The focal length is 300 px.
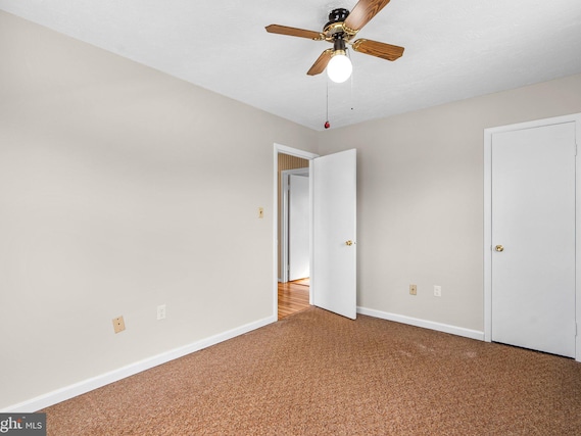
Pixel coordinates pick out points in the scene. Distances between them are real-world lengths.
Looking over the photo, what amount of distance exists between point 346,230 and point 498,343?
1.91 meters

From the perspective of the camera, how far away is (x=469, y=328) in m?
3.08

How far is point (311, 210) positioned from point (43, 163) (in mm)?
2947

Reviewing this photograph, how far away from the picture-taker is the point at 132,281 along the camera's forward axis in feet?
8.08

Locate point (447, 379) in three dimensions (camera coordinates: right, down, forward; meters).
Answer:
(1.19, 1.22, 2.26)

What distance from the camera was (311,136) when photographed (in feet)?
13.9

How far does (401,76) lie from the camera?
8.53 feet

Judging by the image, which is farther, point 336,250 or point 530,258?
point 336,250

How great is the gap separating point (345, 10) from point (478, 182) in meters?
2.19

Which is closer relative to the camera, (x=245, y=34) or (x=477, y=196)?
(x=245, y=34)

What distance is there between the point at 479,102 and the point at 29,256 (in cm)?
397

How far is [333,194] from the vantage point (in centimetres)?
392

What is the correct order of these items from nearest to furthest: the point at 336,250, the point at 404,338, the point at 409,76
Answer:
the point at 409,76, the point at 404,338, the point at 336,250

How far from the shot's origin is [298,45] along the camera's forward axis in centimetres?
217

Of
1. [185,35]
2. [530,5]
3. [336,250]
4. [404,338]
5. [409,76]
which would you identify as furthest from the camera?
[336,250]

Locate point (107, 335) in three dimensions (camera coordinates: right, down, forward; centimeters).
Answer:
(-136, 87, 233)

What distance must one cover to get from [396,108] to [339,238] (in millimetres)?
1660

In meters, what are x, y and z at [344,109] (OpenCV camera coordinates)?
(0.62, -1.23, 3.44)

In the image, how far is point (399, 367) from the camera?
2.47 m

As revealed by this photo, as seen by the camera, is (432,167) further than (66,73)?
Yes

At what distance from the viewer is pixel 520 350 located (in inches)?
108

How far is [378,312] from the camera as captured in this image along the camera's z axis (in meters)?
3.74

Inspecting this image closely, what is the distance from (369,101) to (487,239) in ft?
6.05
